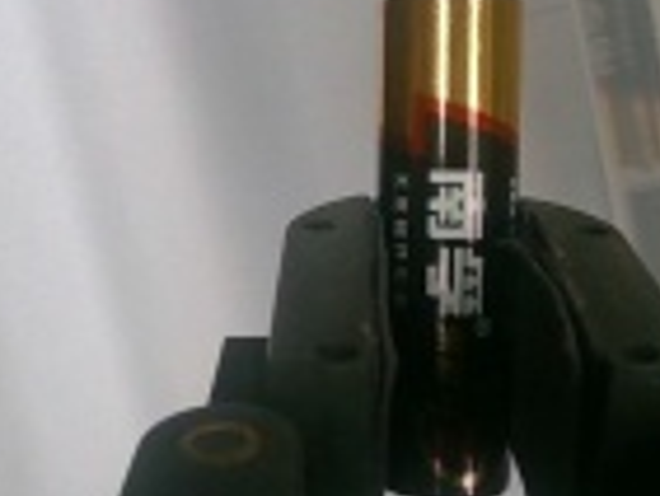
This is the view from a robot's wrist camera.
What's the depth of the point at (152, 175) in this frame in cm?
Answer:
29.7 cm or so.
Based on this photo, what's the distance between the point at (231, 194) and the point at (152, 175) in cm?
Answer:
Somewhere around 2.3 cm.
Tell me how far into the scene the point at (222, 166) sits, measured from the camera. Answer in cm.
Answer:
It's 29.9 cm away.
From this vantage point, how far off is the point at (119, 446) in cm?
Answer:
Depth: 30.6 cm.
Camera-to-point at (203, 81) range in cm?
Answer:
About 29.6 cm from the camera.
How far does the camera sit from the point at (44, 184) in cm?
Answer:
Close to 29.4 cm.
